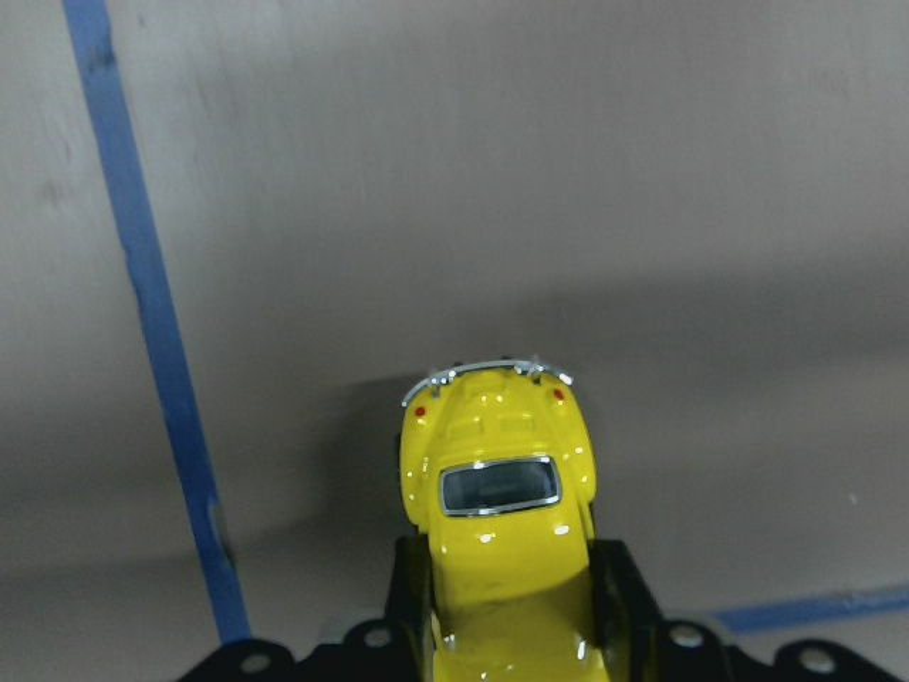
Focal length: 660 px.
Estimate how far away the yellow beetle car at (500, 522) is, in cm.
14.7
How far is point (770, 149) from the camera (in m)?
0.182
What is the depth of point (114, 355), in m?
0.191
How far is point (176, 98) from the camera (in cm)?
17.3
